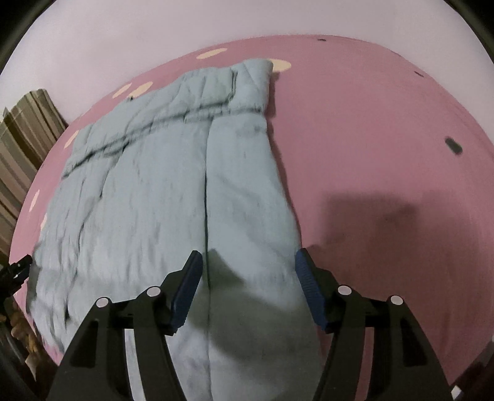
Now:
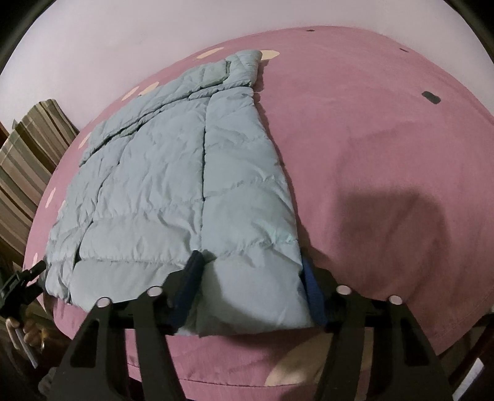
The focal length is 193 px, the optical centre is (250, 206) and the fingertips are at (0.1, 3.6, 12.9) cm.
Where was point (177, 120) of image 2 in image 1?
[170, 150]
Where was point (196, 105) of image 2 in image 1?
[195, 132]
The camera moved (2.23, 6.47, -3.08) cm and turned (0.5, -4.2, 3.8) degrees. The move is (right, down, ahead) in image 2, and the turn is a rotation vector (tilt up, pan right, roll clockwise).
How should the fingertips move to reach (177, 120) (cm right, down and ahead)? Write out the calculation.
In image 1: (170, 150)
Lens distortion: too large to triangulate
Depth ≈ 23.5 cm
Right of the camera ≈ -10.2 cm
Down from the camera ≈ -12.0 cm
From the fingertips = (right, down, depth) - fingertips = (-10.2, -12.0, 23.5) - (0.1, 3.6, 12.9) = (-10.3, -15.6, 10.6) cm
Between the fingers? no
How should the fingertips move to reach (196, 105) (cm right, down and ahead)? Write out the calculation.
In image 1: (195, 132)
Lens distortion: too large to triangulate
Depth ≈ 24.1 cm
Right of the camera ≈ -7.7 cm
Down from the camera ≈ -14.4 cm
From the fingertips = (right, down, depth) - fingertips = (-7.7, -14.4, 24.1) - (0.1, 3.6, 12.9) = (-7.8, -18.0, 11.2) cm
Between the fingers? no
